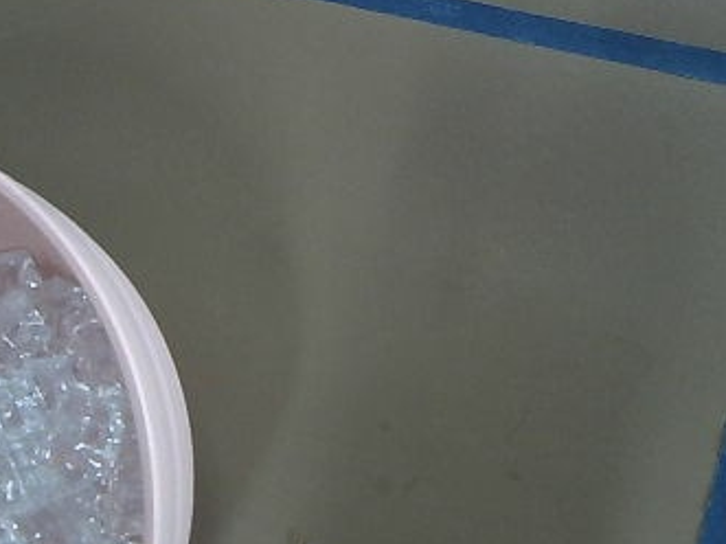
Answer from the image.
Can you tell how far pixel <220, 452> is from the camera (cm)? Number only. 34.3
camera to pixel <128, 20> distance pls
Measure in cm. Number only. 35.4
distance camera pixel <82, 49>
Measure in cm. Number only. 35.8
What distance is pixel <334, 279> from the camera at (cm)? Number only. 33.6
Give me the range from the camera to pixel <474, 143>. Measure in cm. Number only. 32.6
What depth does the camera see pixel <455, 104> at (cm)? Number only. 32.8
